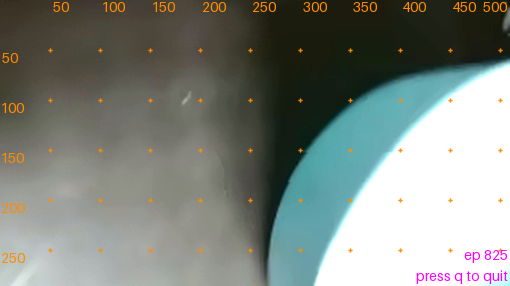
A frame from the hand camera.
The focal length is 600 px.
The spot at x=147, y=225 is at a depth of 15.7 centimeters.
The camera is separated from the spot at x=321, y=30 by 16.3 centimeters.
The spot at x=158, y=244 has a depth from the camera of 16.0 centimeters.
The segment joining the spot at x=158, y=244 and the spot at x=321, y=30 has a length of 7.2 centimeters.
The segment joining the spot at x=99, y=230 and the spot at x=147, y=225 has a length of 1.3 centimeters.
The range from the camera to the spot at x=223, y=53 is 15.3 centimeters.
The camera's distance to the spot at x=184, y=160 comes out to 15.6 centimeters.
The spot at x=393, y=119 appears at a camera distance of 13.5 centimeters.
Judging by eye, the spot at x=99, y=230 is 15.2 centimeters from the camera.
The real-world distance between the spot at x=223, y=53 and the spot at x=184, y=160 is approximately 2.9 centimeters.
